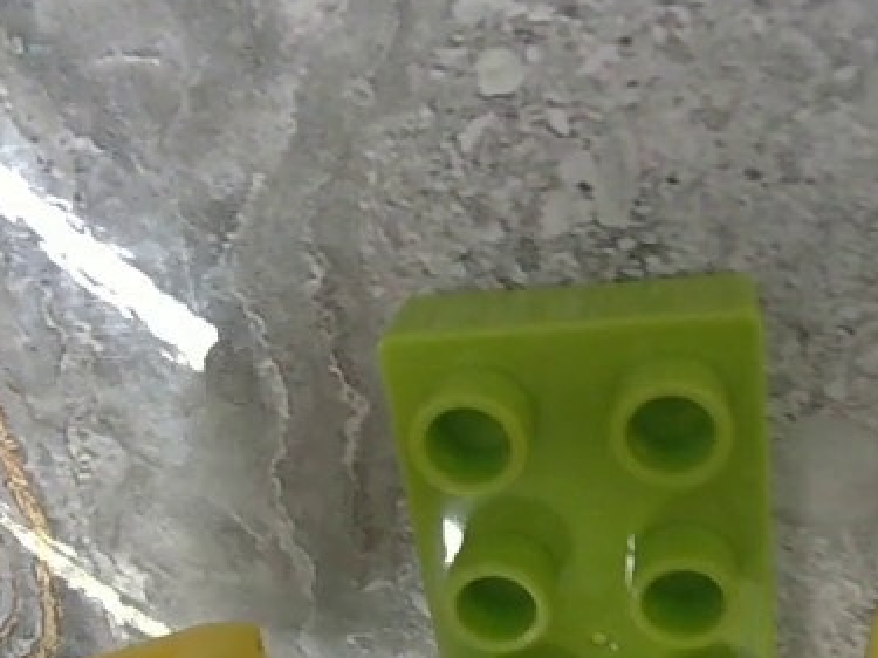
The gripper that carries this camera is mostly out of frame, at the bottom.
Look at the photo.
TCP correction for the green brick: 1 millimeter right, 31 millimeters up
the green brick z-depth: 76 millimeters
